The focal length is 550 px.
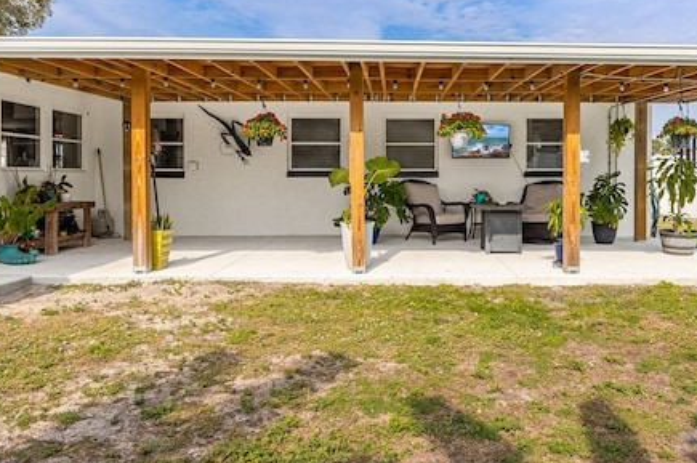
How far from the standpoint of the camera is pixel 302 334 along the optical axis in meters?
4.22

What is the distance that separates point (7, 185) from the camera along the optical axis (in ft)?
24.8

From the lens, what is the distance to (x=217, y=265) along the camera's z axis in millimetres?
6747

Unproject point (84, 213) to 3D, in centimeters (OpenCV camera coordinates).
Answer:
(-379, -29, 849)

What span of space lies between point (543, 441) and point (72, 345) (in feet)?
10.6

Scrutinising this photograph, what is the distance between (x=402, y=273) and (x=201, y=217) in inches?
186

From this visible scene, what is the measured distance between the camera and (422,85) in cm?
743

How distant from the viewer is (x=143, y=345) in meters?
4.09

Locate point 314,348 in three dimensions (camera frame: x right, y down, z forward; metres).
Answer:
(-0.22, 0.79, 3.90)

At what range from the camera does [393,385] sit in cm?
320

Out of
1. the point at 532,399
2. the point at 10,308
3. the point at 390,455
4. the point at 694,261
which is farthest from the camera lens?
the point at 694,261

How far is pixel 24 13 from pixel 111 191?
9.81 metres

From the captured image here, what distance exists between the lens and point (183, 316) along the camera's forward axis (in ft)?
15.7

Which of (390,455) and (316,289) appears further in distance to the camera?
(316,289)

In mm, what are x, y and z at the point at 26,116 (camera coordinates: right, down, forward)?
(-4319, -1591, 7914)

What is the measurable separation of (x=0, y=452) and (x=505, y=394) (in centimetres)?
239

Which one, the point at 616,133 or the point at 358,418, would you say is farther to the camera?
the point at 616,133

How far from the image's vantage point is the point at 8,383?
346 centimetres

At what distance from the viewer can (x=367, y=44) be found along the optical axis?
5.12 metres

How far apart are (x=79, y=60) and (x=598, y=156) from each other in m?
7.52

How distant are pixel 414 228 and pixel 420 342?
4736mm

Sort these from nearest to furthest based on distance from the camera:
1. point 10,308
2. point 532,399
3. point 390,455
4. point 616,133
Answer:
point 390,455 < point 532,399 < point 10,308 < point 616,133

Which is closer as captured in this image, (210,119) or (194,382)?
(194,382)
